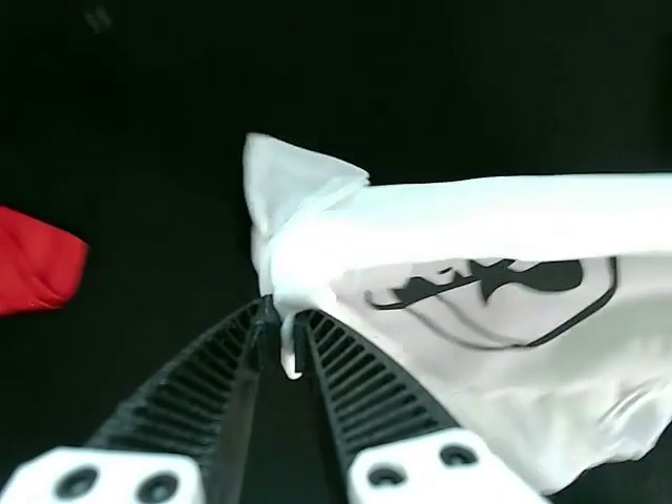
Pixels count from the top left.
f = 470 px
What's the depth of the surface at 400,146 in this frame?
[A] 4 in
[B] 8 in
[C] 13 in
C
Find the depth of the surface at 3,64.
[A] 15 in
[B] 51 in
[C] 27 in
A
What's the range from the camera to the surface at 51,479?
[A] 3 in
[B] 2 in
A
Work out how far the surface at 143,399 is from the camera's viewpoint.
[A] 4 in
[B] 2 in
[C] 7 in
A
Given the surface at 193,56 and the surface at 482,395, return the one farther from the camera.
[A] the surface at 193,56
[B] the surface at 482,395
A
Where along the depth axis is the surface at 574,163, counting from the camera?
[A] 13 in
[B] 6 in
A
